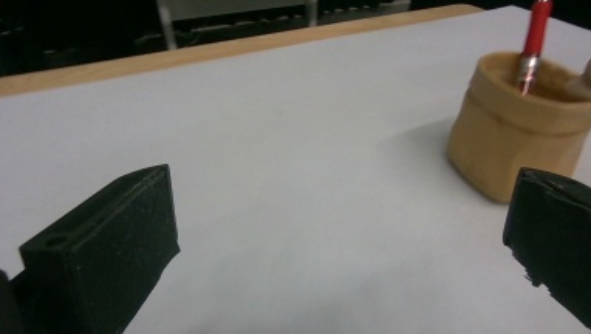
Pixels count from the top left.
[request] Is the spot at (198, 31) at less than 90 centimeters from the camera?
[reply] nope
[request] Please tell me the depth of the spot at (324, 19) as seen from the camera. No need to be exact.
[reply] 223 centimeters
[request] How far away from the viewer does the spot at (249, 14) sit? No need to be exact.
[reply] 187 centimeters
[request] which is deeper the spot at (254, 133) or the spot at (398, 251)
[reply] the spot at (254, 133)
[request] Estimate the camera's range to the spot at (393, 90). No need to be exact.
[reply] 35 centimeters
